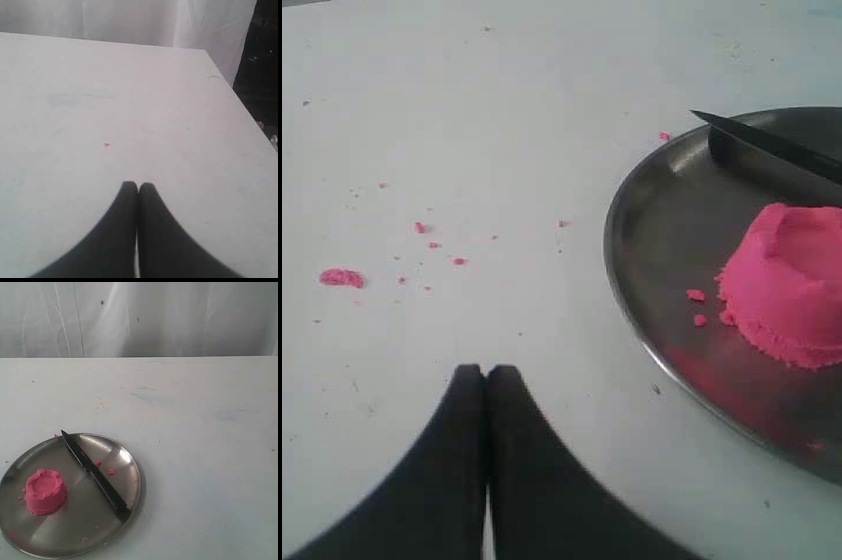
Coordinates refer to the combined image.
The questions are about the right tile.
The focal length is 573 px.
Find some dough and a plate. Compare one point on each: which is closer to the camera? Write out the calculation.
Dough: pixel (794, 283), depth: about 24.6 cm
Plate: pixel (638, 293), depth: about 29.6 cm
Comparison: 24.6 < 29.6
Closer: dough
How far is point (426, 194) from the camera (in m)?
0.380
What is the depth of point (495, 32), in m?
0.542
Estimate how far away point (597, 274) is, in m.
0.313
